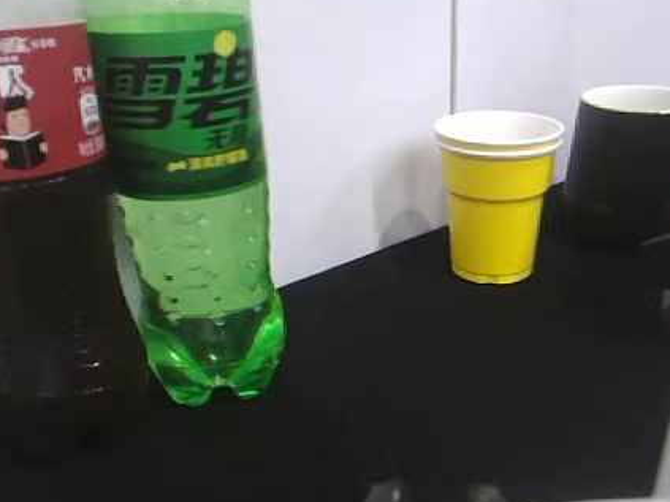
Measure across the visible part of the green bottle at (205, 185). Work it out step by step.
True size ≈ 5.6 cm
Opposite edges: (115, 195), (266, 179)
Apparent size = √((266 - 115)² + (195 - 179)²) = 152 px
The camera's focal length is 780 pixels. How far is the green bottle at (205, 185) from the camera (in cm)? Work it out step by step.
Distance from the camera = focal length × true size / apparent size = 780 × 5.6 / 152 = 28.7 cm
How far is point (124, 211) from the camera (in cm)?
29.4
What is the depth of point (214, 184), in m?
0.291
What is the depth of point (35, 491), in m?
0.282
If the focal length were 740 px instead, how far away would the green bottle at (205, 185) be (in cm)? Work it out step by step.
Distance from the camera = focal length × true size / apparent size = 740 × 5.6 / 152 = 27.3 cm
